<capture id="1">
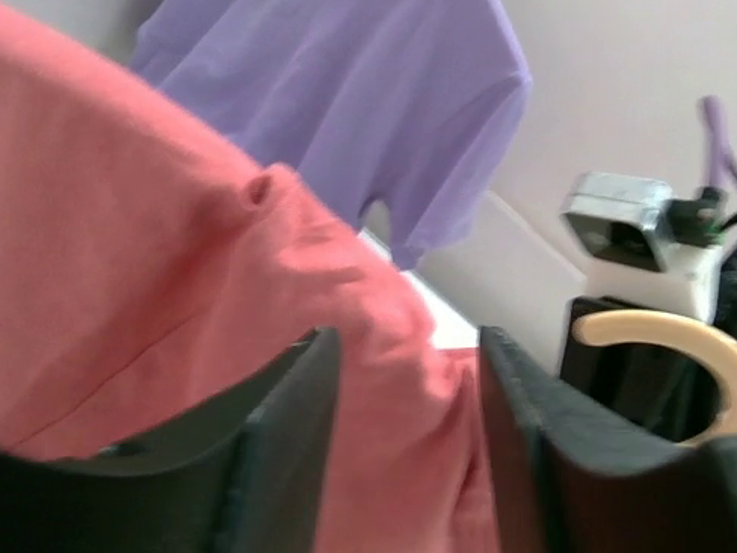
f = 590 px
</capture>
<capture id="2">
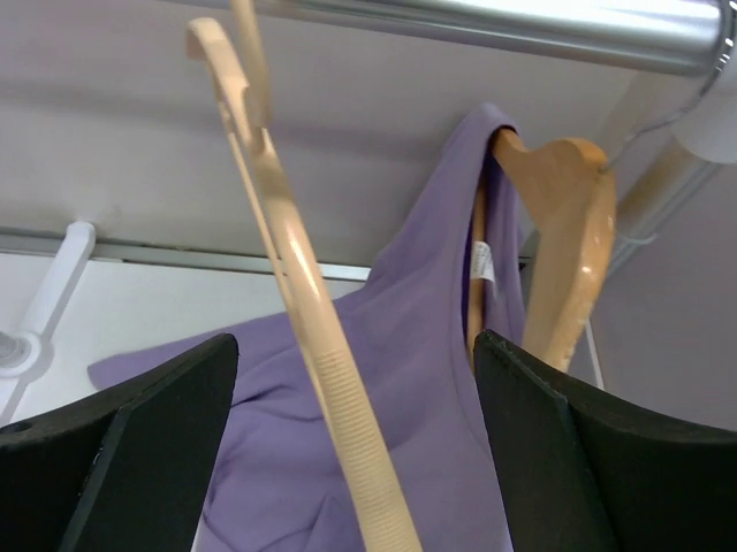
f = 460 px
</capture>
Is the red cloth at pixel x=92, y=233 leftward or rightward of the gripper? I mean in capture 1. left
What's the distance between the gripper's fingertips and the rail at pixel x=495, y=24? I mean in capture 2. about 9.9 cm
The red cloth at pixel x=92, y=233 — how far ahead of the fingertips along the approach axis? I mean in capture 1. about 3.3 cm
